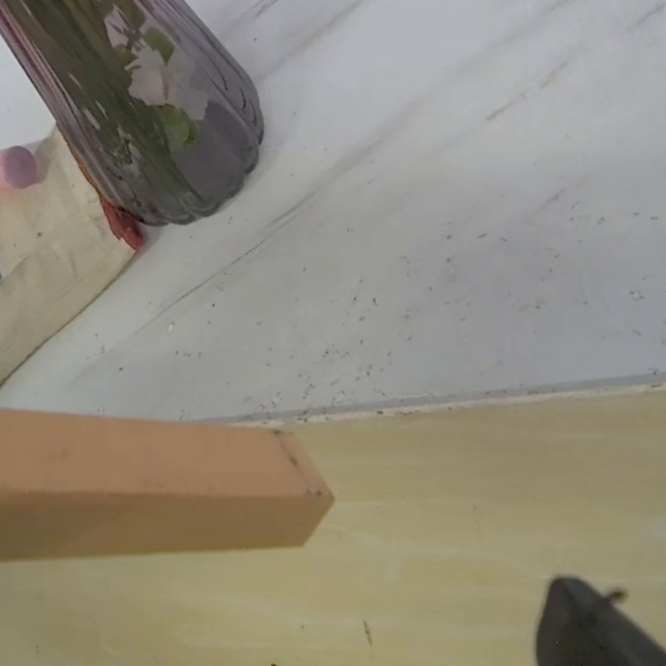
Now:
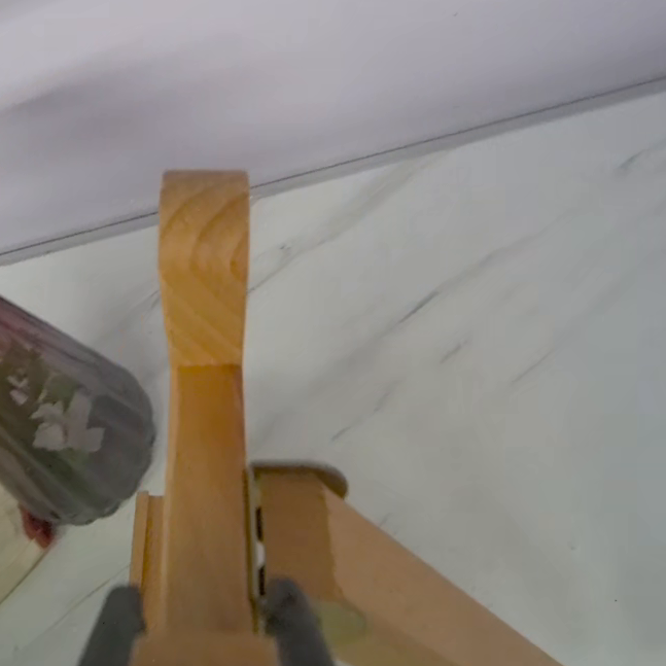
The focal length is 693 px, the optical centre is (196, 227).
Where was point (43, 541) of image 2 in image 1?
[134, 242]
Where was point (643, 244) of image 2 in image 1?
out of view
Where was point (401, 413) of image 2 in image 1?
[582, 83]
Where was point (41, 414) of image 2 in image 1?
[137, 60]
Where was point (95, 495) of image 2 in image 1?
[193, 192]
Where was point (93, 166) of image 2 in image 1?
out of view
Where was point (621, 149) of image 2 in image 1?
out of view
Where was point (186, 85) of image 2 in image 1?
out of view
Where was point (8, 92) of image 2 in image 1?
out of view
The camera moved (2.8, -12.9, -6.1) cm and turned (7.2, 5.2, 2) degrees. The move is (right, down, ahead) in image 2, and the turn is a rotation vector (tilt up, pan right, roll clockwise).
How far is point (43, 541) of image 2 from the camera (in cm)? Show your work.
Match in image 1: (134, 242)
Lens distortion: small, but non-square pixels can throw off triangulation
Estimated depth ≈ 43.9 cm
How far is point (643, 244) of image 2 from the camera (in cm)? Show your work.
Match in image 1: out of view, so can't triangulate
Estimated depth ≈ 40.4 cm
